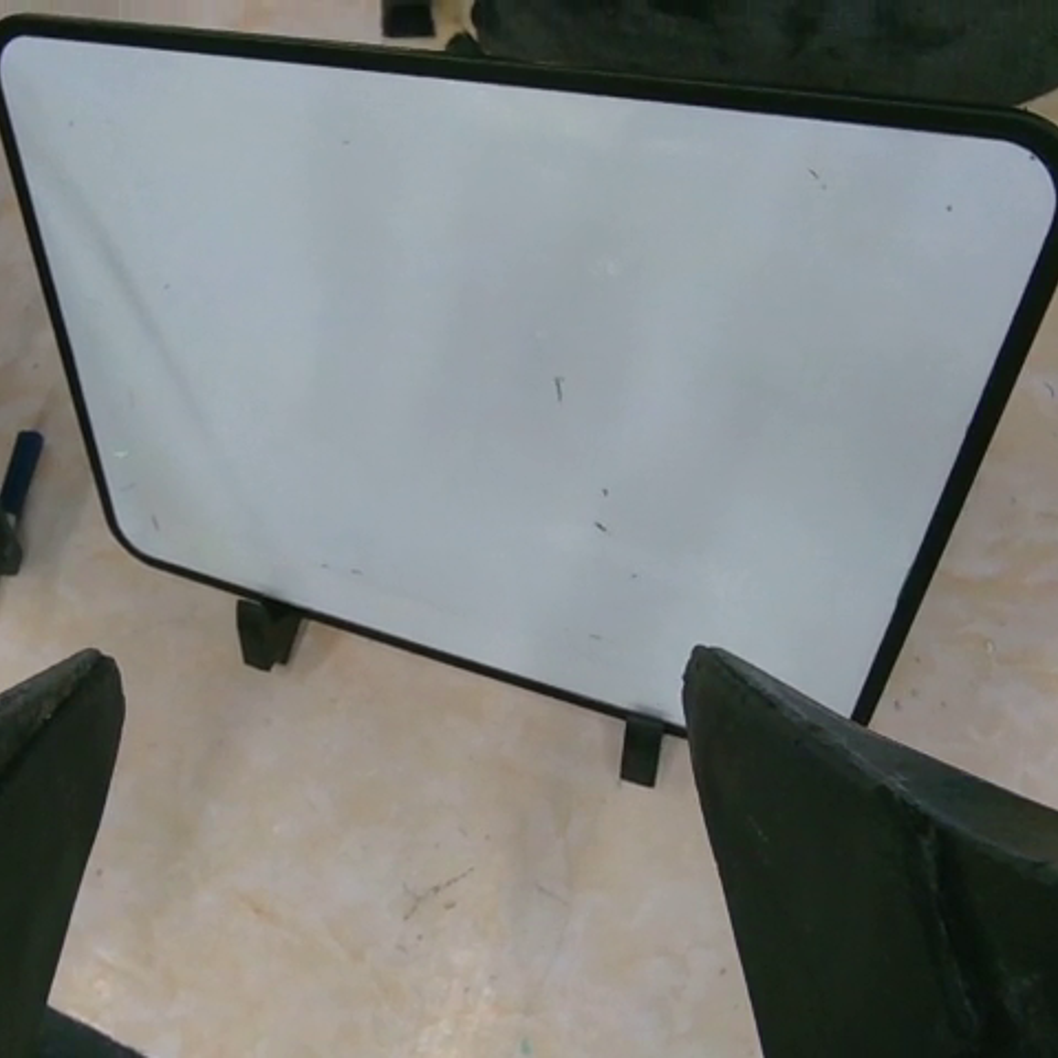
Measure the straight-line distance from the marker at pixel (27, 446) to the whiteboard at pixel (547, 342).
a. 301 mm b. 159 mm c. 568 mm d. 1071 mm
a. 301 mm
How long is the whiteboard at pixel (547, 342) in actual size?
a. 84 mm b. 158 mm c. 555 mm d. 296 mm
d. 296 mm
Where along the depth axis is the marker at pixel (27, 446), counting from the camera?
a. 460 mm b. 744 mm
a. 460 mm
